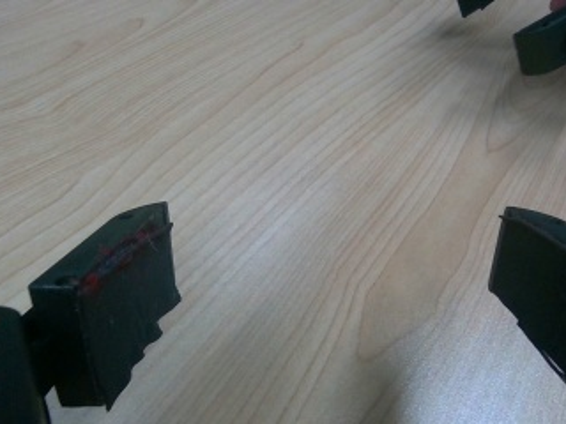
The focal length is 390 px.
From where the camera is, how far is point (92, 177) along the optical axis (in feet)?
0.533

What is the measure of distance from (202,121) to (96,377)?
0.474 ft

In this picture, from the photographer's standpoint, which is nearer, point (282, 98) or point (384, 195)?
point (384, 195)

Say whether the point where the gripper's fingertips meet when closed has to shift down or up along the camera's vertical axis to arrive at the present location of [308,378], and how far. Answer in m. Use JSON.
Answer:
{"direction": "down", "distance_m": 0.043}

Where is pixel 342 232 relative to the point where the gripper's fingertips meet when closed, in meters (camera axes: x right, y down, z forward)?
(0.010, 0.000, 0.038)

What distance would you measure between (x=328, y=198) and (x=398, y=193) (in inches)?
1.26

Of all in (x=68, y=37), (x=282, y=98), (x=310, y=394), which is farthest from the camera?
(x=68, y=37)

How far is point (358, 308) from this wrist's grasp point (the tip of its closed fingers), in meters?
0.033

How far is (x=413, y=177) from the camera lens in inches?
6.78

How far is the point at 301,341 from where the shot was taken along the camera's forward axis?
0.402ft

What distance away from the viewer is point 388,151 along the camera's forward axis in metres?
0.183

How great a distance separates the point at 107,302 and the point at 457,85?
224mm

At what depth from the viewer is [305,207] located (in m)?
0.158

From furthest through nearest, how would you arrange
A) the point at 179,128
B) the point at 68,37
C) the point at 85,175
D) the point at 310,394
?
the point at 68,37 → the point at 179,128 → the point at 85,175 → the point at 310,394

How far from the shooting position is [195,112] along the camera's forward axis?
7.60 inches

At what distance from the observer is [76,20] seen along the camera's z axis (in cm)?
24.5

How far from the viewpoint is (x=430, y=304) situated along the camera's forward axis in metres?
0.133

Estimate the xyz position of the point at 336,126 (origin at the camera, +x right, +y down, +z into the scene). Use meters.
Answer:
(0.027, -0.043, 0.193)

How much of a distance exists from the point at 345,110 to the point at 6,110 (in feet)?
0.542

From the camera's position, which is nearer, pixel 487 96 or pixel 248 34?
pixel 487 96

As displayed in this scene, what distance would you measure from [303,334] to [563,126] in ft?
0.618

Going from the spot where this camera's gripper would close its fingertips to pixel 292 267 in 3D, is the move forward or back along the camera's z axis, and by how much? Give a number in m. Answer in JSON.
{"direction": "forward", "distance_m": 0.027}

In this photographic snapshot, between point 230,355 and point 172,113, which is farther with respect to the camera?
point 172,113

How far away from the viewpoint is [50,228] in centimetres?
14.5

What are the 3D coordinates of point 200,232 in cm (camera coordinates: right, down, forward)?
(-3.1, 0.8, 14.8)

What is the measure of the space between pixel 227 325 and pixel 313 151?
91 mm

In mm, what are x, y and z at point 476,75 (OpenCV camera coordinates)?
(120, -85, 232)
